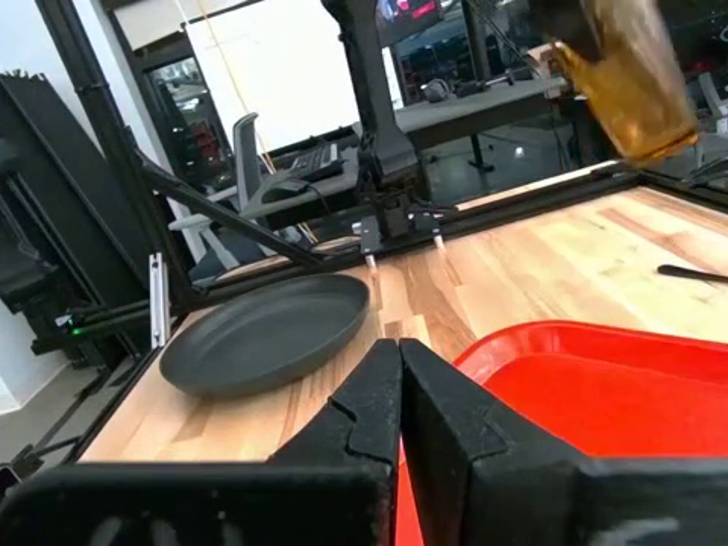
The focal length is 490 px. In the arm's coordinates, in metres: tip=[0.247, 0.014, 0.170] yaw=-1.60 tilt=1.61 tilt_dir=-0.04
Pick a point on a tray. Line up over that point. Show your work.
Tray: at (649, 381)
Going straight down, the gripper lands: below the image
Error right in the image ≈ 0.156 m
Error up in the image ≈ 0.206 m
Image right, in the arm's axes = (cos(yaw), sin(yaw)) = (cos(-1.60), sin(-1.60)) = (-0.029, -1.000)
Image up, in the arm's axes = (-sin(yaw), cos(yaw)) = (1.000, -0.029)
Move = error right × image right + error up × image up = 0.156 × (-0.029, -1.000) + 0.206 × (1.000, -0.029) = (0.201, -0.162) m
Goal = tip + move = (0.247, 0.014) + (0.201, -0.162) = (0.448, -0.148) m
Distance to move = √(0.201² + (-0.162)²) = 0.258 m
Lined up already (within 0.02 m)? 0.258 ≥ 0.02, so no
